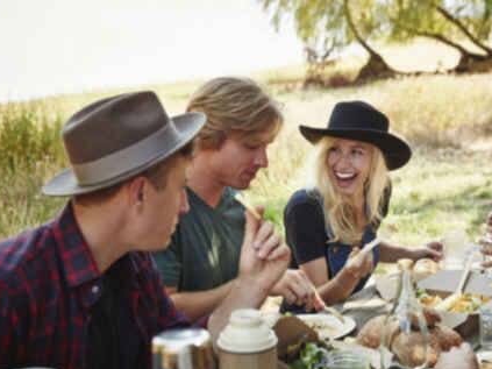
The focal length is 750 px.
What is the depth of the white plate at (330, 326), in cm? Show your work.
Opposite edges: (297, 317), (356, 323)
Real size: about 19.6 cm
Apparent size = sqrt((356 - 297)^2 + (323 - 317)^2) = 59 px
Distance from the camera = focal length * real size / apparent size = 750 * 19.6 / 59 = 249.2 cm
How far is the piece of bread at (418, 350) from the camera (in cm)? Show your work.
Opposite edges: (390, 349), (438, 349)
Real size: about 12.7 cm
Apparent size = 438 - 390 = 48 px
Distance from the camera = focal length * real size / apparent size = 750 * 12.7 / 48 = 198.4 cm
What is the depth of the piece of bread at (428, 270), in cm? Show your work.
Opposite edges: (413, 277), (440, 262)
Real size: about 13.4 cm
Apparent size = sqrt((440 - 413)^2 + (277 - 262)^2) = 31 px
Distance from the camera = focal length * real size / apparent size = 750 * 13.4 / 31 = 324.2 cm
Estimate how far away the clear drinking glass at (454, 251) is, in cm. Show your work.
Opposite edges: (456, 228), (453, 269)
Real size: about 17.8 cm
Apparent size = sqrt((456 - 453)^2 + (269 - 228)^2) = 41 px
Distance from the camera = focal length * real size / apparent size = 750 * 17.8 / 41 = 325.6 cm
